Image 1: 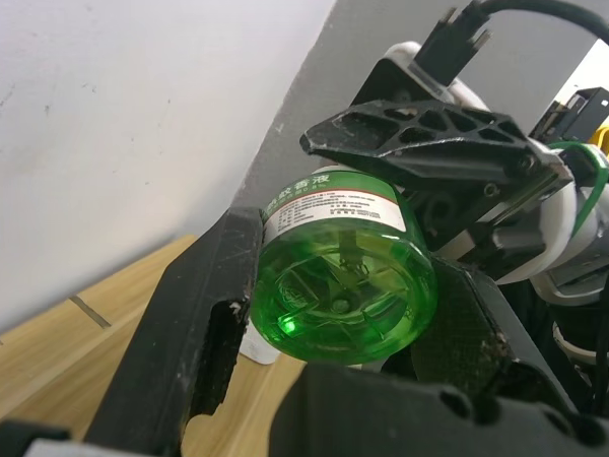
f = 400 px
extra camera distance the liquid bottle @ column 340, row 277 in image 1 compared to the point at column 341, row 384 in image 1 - 3.1 cm
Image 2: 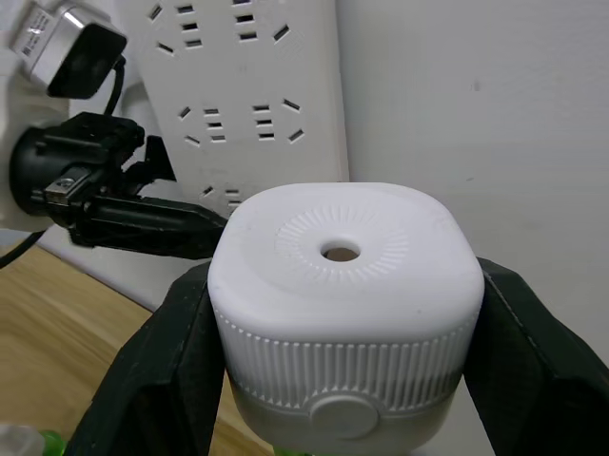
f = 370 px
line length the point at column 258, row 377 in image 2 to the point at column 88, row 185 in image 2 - 12.8 cm
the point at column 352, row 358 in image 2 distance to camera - 6.5 cm
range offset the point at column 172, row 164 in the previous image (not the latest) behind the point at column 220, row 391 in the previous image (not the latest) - 40.1 cm
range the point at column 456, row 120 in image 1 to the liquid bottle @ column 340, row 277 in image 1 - 6.1 cm
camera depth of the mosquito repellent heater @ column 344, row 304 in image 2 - 6.6 cm
